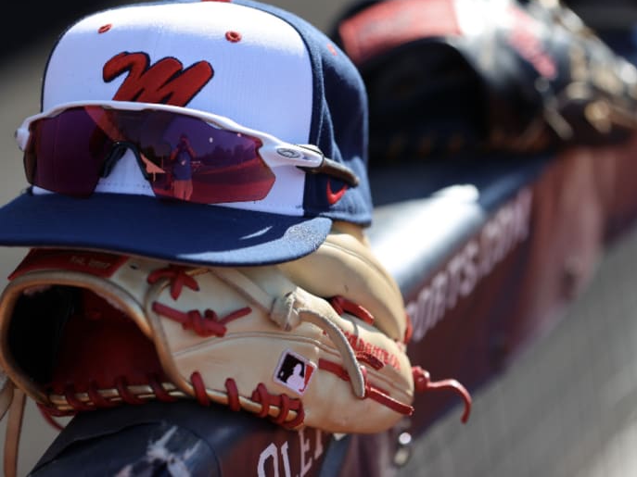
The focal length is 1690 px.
- Depth to the red m logo on cap at (x=157, y=79), please. Give it in inches.
- 30.6 in.
- I need to know: is the baseball glove at (x=481, y=64) nearer the camera than the sunglasses is? Answer yes or no.
- no
- Find the real distance, not the image one, between the baseball glove at (x=481, y=64) and the mirrored sunglasses lens at (x=208, y=164). Give it in inches.
- 13.2 in
- What's the camera's distance to the sunglasses temple arm? Give it in inches.
- 32.3 in or so.
- Which is the far one, pixel (x=574, y=114) or pixel (x=80, y=361)?
- Pixel (x=574, y=114) is farther.
- Measure how far the sunglasses temple arm at (x=335, y=171) and the sunglasses at (x=160, y=151) are from each other. Give it in inches.
- 3.7 in
